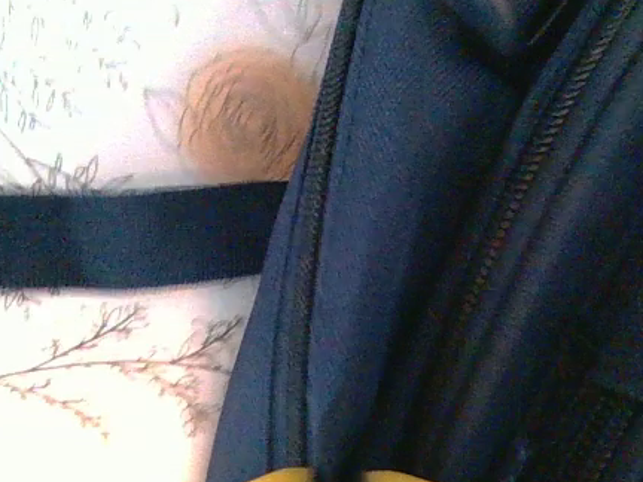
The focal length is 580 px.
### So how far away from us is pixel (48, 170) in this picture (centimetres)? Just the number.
14.2

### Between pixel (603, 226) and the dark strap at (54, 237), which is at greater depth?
dark strap at (54, 237)

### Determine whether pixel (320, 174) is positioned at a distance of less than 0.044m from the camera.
no

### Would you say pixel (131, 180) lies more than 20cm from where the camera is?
no

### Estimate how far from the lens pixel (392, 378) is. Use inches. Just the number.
4.5

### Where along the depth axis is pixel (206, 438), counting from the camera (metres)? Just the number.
0.157

